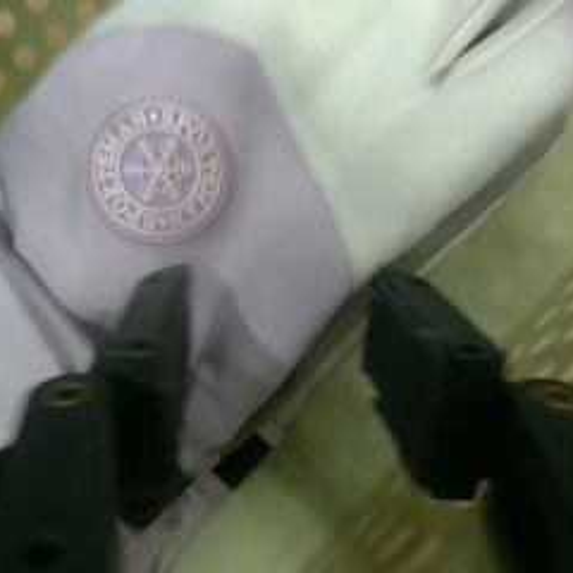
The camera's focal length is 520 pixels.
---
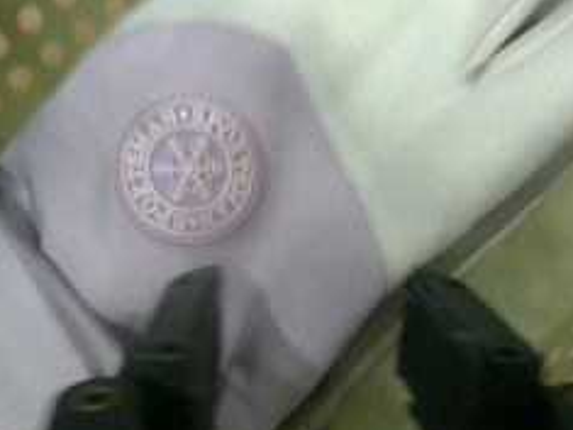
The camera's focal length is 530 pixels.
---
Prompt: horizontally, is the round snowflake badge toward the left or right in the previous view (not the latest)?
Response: left

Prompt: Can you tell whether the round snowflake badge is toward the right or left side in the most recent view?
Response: left

